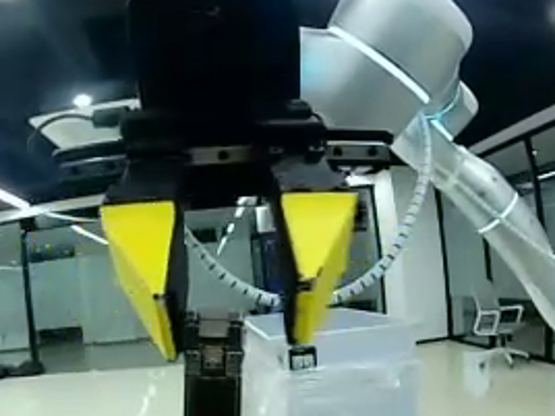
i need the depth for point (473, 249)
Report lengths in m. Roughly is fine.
5.31 m
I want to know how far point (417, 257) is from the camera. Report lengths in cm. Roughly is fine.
560 cm
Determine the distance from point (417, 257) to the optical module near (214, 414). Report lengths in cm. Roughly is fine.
584 cm
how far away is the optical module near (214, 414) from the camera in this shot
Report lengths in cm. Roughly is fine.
9 cm
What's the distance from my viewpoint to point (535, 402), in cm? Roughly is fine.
286 cm
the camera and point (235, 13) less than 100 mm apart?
no
